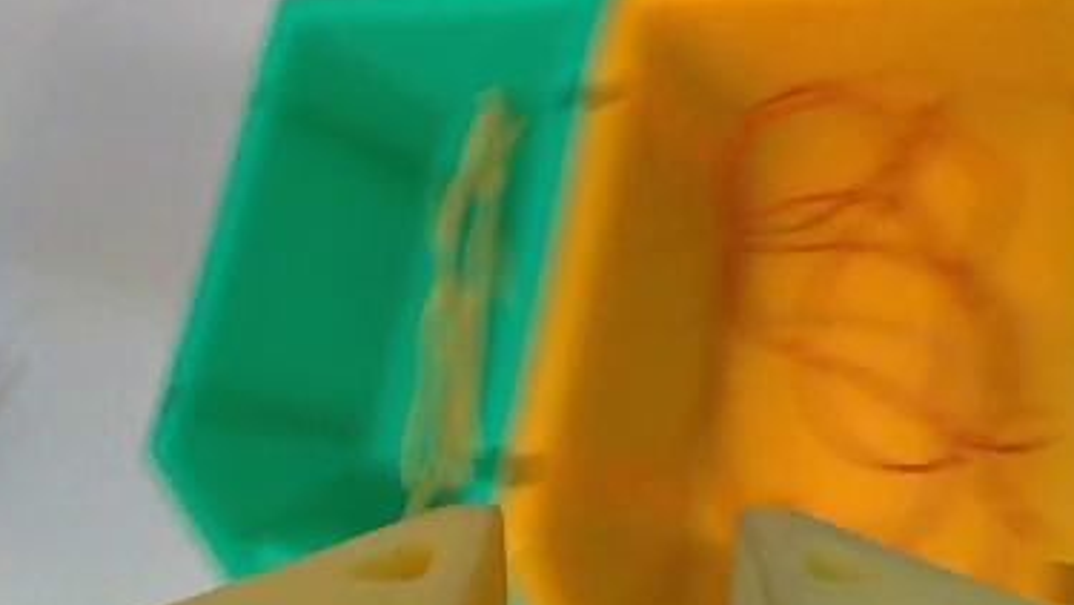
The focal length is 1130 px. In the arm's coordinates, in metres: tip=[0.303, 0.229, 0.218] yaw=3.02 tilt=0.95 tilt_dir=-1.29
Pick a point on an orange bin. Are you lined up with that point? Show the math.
Orange bin: at (840, 288)
Spot straight below the gripper: (1032, 598)
Gap right in the image ≈ -0.041 m
Gap up in the image ≈ 0.080 m
Image right, in the arm's axes = (cos(yaw), sin(yaw)) = (cos(3.02), sin(3.02)) = (-0.993, 0.121)
Image up, in the arm's axes = (-sin(yaw), cos(yaw)) = (-0.121, -0.993)
Move = gap right · image right + gap up · image up = -0.041 · (-0.993, 0.121) + 0.080 · (-0.121, -0.993) = (0.031, -0.084) m
New position = tip + move = (0.303, 0.229) + (0.031, -0.084) = (0.334, 0.145) m
Length of the move = √(0.031² + (-0.084)²) = 0.090 m
Lined up (within 0.02 m)? 0.090 ≥ 0.02, so no
